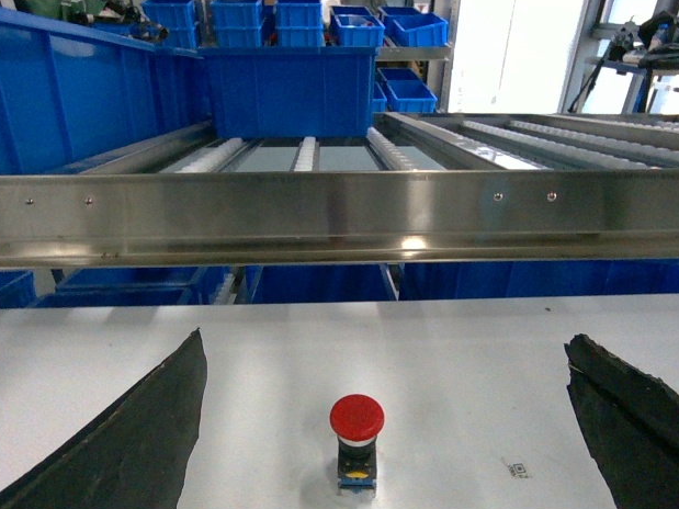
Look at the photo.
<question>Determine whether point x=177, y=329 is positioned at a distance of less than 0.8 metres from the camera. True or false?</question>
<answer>true</answer>
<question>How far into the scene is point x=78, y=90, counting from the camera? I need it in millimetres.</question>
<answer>563</answer>
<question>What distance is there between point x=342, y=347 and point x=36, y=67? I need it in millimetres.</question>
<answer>448</answer>
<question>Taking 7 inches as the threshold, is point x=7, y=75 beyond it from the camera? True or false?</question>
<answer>true</answer>
